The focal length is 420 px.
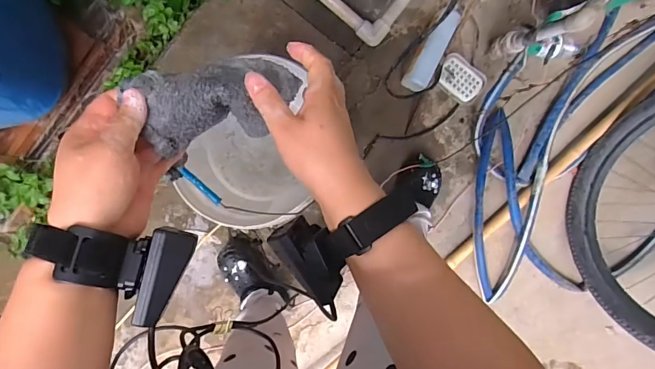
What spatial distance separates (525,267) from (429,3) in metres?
0.75

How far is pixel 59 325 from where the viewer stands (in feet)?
0.81

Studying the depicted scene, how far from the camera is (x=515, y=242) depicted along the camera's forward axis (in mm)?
1138

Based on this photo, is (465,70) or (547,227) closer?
(465,70)

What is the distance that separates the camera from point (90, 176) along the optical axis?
0.27 m

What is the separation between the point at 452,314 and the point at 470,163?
920 mm

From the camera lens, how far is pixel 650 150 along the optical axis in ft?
3.94

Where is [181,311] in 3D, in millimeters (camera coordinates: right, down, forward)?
(-403, 351, 1133)

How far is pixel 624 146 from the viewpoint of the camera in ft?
3.63

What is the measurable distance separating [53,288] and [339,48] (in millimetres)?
951

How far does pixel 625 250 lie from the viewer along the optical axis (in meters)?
1.19

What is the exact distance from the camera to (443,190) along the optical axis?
115.1 centimetres

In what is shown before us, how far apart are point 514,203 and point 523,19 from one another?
0.48m

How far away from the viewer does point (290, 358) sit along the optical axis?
2.604 ft

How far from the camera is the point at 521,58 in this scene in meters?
1.02

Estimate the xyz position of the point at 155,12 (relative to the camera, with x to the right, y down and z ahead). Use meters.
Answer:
(-0.423, -0.420, 1.023)

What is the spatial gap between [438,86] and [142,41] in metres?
0.76

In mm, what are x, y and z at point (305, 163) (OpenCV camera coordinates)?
(-16, -16, 312)

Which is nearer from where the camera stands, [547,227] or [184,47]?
[184,47]

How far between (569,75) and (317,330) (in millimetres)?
986

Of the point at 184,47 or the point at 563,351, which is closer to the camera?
the point at 184,47
